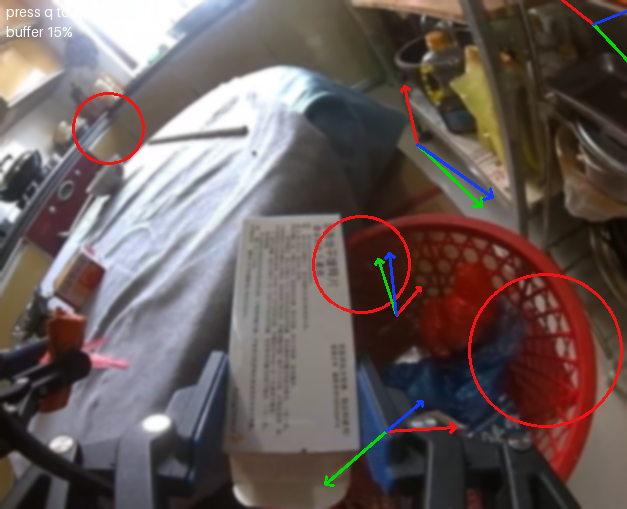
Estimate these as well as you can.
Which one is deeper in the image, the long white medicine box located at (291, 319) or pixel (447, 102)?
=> pixel (447, 102)
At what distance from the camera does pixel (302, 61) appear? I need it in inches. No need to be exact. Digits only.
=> 55
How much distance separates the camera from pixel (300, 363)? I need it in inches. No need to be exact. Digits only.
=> 4
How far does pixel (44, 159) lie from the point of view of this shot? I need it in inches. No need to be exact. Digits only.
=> 58
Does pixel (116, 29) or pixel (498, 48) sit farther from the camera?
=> pixel (116, 29)
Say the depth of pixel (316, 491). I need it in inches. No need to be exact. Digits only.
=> 4
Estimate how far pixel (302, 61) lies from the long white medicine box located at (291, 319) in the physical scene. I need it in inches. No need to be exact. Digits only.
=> 63
